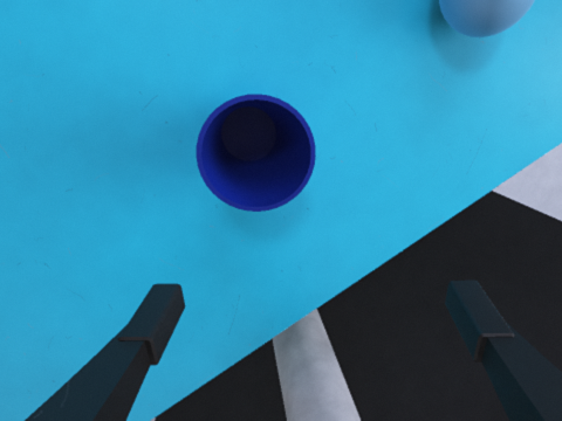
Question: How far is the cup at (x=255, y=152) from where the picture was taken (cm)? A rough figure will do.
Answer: 30

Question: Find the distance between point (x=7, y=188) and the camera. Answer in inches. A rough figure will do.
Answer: 11

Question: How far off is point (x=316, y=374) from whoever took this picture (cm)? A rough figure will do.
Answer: 48

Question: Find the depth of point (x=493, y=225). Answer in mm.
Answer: 759

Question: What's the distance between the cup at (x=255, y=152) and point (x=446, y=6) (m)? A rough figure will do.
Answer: 0.18

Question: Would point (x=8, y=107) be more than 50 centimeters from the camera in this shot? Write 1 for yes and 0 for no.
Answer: 0

